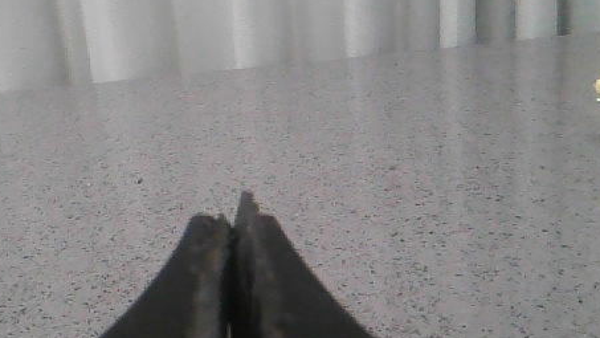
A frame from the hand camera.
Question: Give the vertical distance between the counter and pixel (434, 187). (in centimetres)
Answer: about 0.0 cm

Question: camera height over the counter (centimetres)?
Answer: about 17.3 cm

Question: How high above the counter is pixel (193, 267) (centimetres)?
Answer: about 12.3 cm

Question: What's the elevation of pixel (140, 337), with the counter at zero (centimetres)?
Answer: about 12.7 cm

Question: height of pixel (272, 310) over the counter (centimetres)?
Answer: about 12.3 cm

